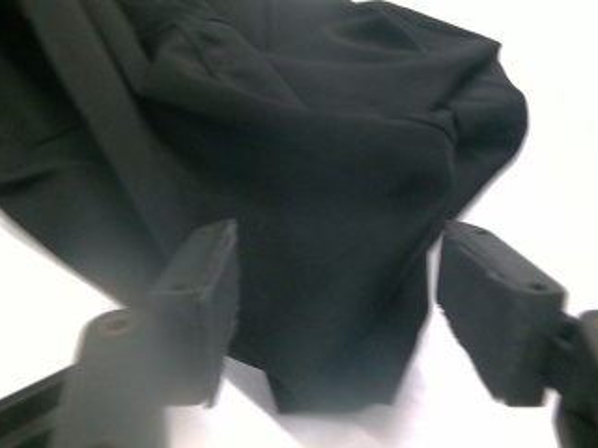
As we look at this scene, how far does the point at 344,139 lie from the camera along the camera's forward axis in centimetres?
17.4

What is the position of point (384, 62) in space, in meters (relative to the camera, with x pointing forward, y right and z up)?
(0.224, 0.047, 0.089)

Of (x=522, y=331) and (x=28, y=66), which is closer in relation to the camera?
(x=522, y=331)

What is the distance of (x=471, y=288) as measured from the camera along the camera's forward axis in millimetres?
79

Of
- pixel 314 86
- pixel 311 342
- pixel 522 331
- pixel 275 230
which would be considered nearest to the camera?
pixel 522 331

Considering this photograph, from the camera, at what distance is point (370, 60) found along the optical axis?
0.22 m

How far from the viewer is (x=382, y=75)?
0.709 feet

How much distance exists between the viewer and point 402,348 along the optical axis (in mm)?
126

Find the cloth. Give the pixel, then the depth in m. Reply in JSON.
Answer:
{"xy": [318, 168], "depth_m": 0.174}

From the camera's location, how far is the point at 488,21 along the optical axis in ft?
0.90

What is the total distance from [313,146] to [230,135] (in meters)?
0.04

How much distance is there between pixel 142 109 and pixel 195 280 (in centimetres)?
14.5

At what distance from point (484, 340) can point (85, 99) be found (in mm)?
187

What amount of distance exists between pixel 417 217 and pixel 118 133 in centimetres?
13.5

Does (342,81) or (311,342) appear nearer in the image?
(311,342)

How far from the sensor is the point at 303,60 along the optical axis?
220 mm

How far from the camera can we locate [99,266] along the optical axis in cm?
14.8

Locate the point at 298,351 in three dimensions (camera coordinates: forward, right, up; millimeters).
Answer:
(121, 0, -38)
